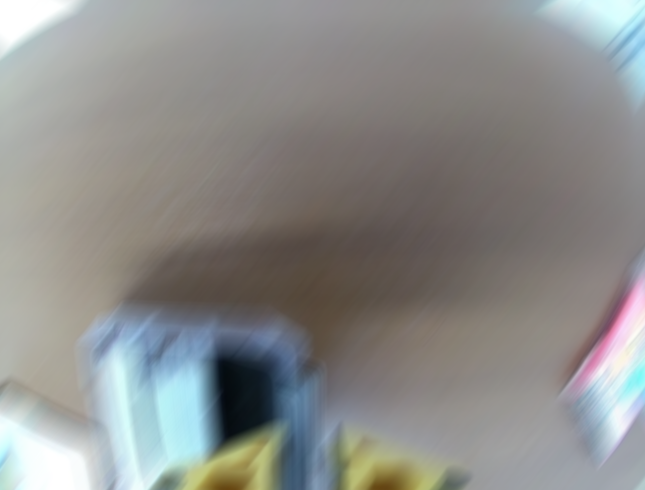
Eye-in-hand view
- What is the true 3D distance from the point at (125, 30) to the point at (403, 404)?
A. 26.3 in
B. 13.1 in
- B
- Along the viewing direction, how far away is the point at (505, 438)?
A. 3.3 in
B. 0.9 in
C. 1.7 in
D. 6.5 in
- D
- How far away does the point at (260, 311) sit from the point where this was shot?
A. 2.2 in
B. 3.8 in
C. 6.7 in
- C
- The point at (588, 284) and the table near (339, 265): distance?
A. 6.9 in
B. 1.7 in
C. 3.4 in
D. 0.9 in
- A
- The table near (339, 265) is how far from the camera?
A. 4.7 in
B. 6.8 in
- B
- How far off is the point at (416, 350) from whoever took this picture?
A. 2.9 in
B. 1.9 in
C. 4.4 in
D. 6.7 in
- D
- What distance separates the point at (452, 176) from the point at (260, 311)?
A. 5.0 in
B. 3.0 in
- A
